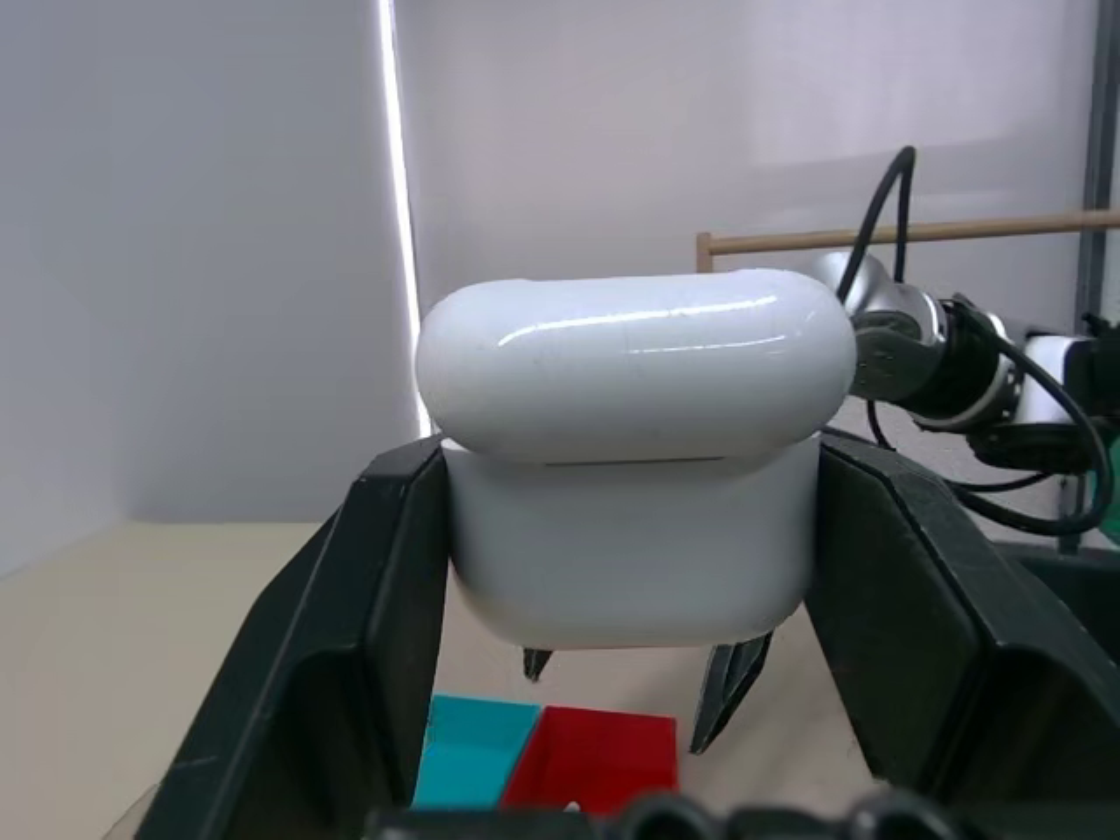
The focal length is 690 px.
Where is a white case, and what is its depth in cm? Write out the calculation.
Pixel: (636, 469)
Endpoints: (632, 277), (648, 646)
Size in pixels = √((648 - 632)² + (646 - 277)²) = 369 px
Real size ≈ 4.7 cm
Depth = focal length × real size / size in pixels = 690 × 4.7 / 369 = 8.8 cm
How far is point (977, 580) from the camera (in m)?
0.06
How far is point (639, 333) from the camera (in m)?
0.07
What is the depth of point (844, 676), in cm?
8.1
